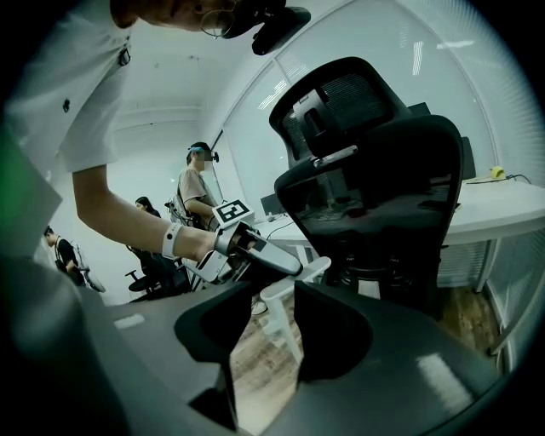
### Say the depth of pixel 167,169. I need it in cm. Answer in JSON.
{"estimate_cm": 214.0}

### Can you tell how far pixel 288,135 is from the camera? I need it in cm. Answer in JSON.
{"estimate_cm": 32.7}

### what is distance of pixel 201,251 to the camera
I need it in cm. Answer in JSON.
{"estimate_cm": 21.6}

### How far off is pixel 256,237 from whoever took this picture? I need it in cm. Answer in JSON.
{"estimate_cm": 20.4}

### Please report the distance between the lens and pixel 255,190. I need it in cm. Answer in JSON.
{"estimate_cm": 174.7}

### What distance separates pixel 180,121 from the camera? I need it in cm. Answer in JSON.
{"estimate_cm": 217.3}

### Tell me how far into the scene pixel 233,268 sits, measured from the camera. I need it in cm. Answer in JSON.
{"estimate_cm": 20.3}

